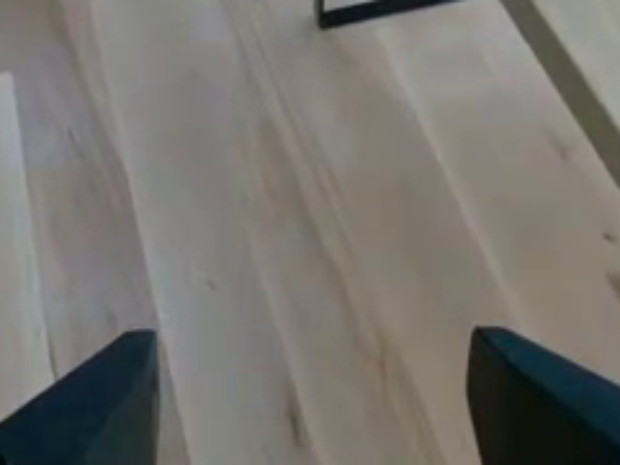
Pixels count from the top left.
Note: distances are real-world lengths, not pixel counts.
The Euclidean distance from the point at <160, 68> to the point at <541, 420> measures 0.342 m.
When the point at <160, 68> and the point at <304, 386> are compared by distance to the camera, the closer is the point at <304, 386>.
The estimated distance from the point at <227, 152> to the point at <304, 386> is 0.116 m.
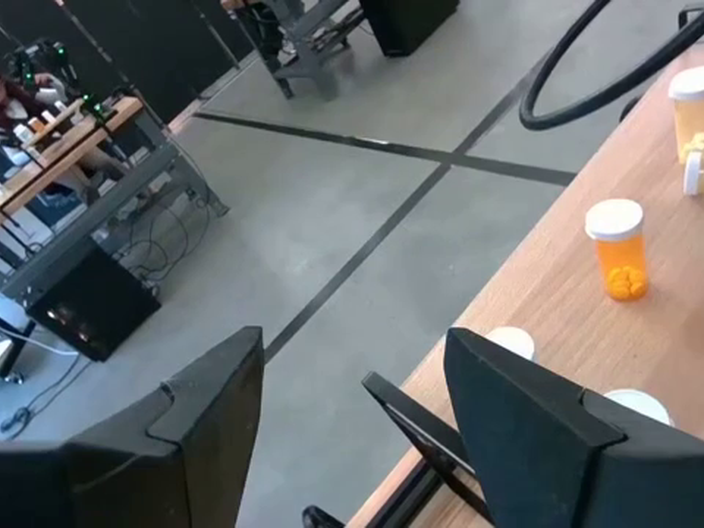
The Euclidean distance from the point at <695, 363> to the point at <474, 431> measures 0.218 m.
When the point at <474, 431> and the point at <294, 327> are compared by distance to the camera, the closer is the point at <474, 431>.
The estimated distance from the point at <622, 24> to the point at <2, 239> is 3.402 m.
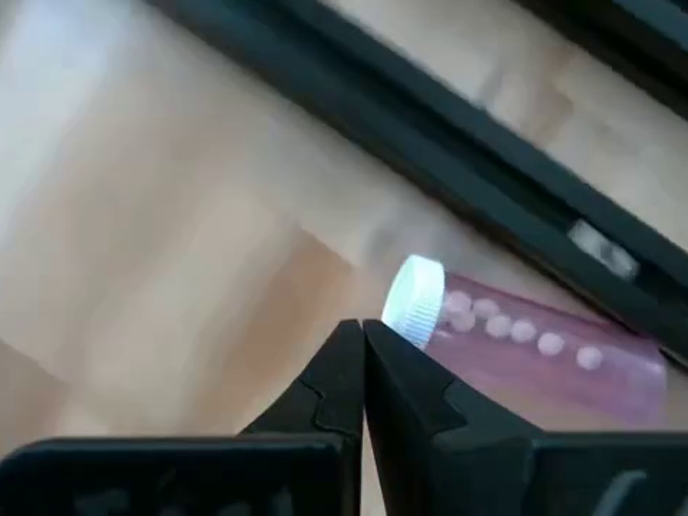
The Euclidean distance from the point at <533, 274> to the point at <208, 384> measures 0.095 m.
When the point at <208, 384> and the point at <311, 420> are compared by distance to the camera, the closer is the point at <311, 420>.
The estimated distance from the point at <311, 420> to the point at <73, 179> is 0.105 m.
